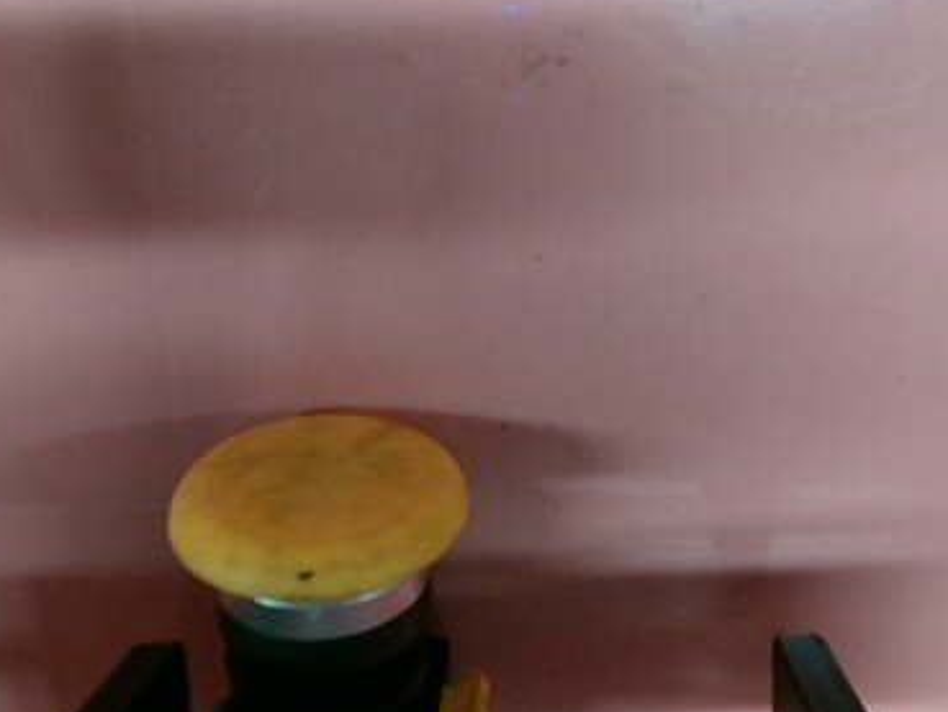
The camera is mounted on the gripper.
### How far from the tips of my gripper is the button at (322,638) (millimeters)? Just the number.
40

